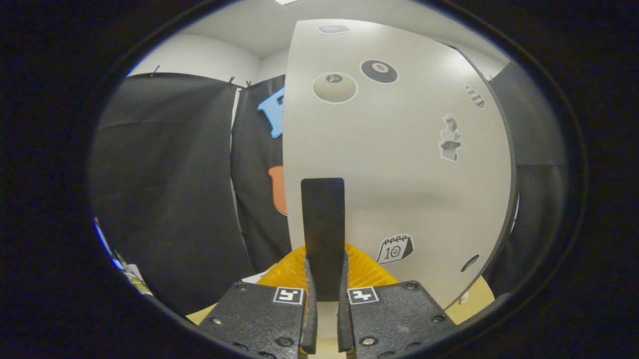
distance from the spot at (x=378, y=147) to the cabinet door at (x=399, y=165) is roughly 1.2in
distance from the spot at (x=324, y=184) to the black handle at (x=323, y=234) is roughly 1.8in
distance from the spot at (x=276, y=160) to the spot at (x=423, y=169) is roughly 30.5in
